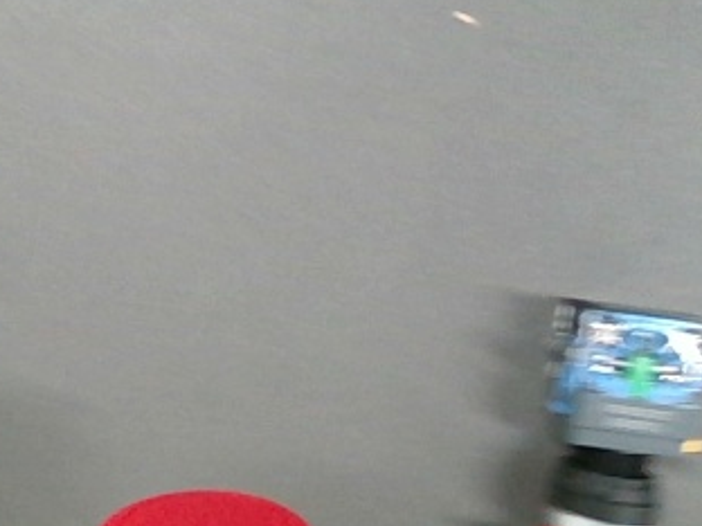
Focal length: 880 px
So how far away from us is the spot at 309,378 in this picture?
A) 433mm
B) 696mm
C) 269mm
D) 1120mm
C
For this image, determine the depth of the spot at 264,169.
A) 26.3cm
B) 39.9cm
A
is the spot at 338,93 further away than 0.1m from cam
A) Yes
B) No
A
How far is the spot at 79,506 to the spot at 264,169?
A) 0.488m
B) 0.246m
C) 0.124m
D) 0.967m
C
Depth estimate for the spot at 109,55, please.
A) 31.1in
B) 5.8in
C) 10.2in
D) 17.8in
C
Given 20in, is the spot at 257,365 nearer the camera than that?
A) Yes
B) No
A
